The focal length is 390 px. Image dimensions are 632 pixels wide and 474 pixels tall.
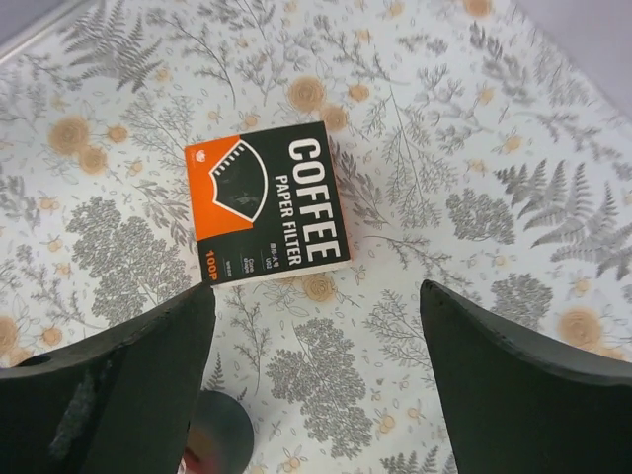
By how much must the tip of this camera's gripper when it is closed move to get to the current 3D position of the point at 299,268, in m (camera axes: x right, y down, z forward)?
(-0.015, 0.003, 0.173)

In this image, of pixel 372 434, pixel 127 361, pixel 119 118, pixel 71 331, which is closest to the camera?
pixel 127 361

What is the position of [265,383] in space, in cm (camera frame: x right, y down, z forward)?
(-5.3, 13.7, 37.2)

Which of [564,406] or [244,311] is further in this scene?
[244,311]

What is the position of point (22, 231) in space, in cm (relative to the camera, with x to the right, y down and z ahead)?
(-31.8, -1.0, 40.8)

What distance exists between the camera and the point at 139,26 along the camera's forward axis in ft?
1.43

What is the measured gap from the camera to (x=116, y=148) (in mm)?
416

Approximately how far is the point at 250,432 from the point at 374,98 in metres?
0.36

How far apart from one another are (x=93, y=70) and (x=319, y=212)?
321 millimetres

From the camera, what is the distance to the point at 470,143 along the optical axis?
396 mm

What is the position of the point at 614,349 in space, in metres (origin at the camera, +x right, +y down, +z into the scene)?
(0.277, 0.101, 0.360)

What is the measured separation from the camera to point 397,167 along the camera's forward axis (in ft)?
1.30

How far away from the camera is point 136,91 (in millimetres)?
425

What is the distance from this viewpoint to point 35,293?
398mm

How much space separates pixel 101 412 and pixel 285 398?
0.32 m

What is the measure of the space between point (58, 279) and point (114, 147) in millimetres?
151

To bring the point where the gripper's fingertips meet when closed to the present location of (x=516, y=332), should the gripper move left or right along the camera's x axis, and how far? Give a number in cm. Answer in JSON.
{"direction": "right", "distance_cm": 4.9}

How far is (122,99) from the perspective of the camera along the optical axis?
0.42 metres

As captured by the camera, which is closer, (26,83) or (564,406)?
(564,406)

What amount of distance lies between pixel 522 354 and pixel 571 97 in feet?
1.39

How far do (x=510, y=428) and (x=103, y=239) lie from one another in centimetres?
42.0

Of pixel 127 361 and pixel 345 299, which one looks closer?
pixel 127 361

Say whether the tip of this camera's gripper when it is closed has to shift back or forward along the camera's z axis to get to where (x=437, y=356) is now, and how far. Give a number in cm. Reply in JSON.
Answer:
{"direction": "back", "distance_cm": 2.2}

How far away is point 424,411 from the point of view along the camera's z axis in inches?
14.20

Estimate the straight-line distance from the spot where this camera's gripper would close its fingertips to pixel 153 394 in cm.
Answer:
7.0

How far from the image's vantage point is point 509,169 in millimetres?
390

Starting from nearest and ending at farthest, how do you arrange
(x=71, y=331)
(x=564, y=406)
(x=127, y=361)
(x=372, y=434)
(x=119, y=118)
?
(x=564, y=406)
(x=127, y=361)
(x=372, y=434)
(x=71, y=331)
(x=119, y=118)
